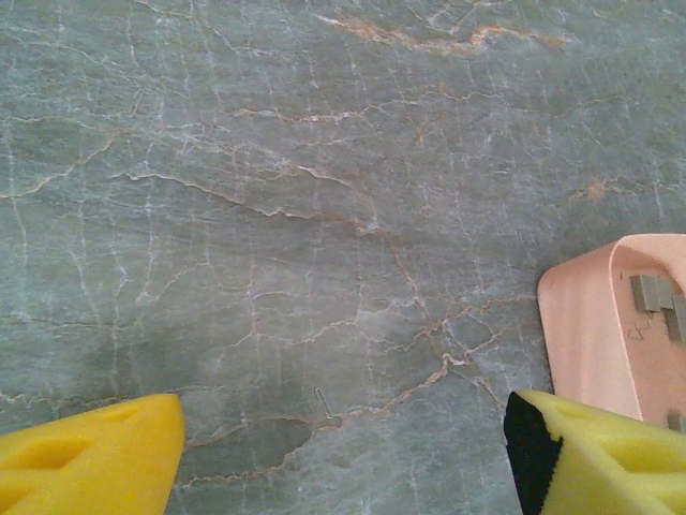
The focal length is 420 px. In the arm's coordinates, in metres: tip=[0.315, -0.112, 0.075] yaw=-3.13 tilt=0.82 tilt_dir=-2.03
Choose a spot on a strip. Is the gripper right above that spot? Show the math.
Strip: at (649, 292)
Where the gripper would land: (265, 398)
Gap right in the picture: about 0.217 m
Gap up in the picture: about 0.050 m
Picture right, in the arm's axes = (cos(yaw), sin(yaw)) = (cos(-3.13), sin(-3.13)) = (-1.000, -0.012)
Picture up, in the arm's axes = (-sin(yaw), cos(yaw)) = (0.012, -1.000)
Move = gap right * picture right + gap up * picture up = 0.217 * (-1.000, -0.012) + 0.050 * (0.012, -1.000) = (-0.216, -0.053) m
Goal = tip + move = (0.315, -0.112) + (-0.216, -0.053) = (0.099, -0.165) m
Length of the move = sqrt((-0.216)^2 + (-0.053)^2) = 0.222 m
Lined up (within 0.02 m)? 0.222 >= 0.02, so no
